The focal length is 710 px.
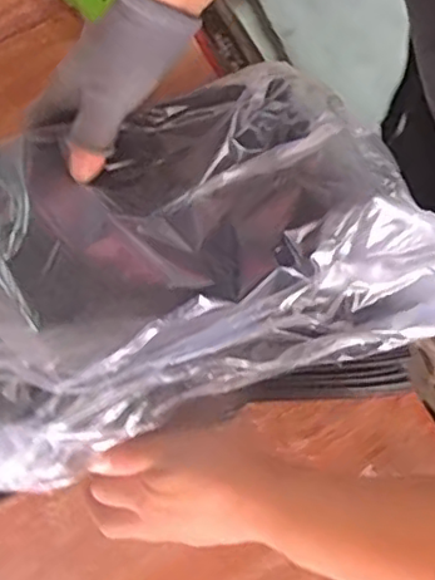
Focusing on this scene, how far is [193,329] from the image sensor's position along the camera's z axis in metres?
0.367

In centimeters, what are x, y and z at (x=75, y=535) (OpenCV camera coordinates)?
(-9.4, 16.2, 46.3)

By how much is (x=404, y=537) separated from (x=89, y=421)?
0.520 feet

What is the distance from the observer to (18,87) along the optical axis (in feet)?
1.795

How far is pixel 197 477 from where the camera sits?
370mm

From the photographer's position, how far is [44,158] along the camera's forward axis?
0.414 meters

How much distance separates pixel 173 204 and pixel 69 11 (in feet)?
0.814

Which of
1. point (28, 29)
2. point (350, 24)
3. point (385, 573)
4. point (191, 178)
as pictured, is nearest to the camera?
point (385, 573)

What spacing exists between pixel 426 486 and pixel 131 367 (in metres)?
0.153

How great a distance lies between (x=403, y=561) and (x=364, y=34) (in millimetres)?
1164

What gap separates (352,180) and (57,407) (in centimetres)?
23.1

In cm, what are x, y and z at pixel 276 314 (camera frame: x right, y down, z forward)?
(3.2, 1.3, 38.5)

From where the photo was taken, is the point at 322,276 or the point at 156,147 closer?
the point at 322,276

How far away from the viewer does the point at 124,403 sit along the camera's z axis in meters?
0.360

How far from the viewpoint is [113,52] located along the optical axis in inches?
15.89

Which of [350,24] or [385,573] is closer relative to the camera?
[385,573]

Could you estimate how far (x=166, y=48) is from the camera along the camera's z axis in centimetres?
41.4

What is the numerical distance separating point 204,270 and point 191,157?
0.099 m

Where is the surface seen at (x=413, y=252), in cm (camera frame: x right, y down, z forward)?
(12.1, -2.3, 44.4)

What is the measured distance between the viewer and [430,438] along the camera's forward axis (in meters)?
0.487

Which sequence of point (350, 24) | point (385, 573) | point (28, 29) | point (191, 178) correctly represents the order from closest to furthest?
point (385, 573) → point (191, 178) → point (28, 29) → point (350, 24)

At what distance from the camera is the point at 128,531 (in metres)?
0.408

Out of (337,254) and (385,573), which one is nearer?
(385,573)
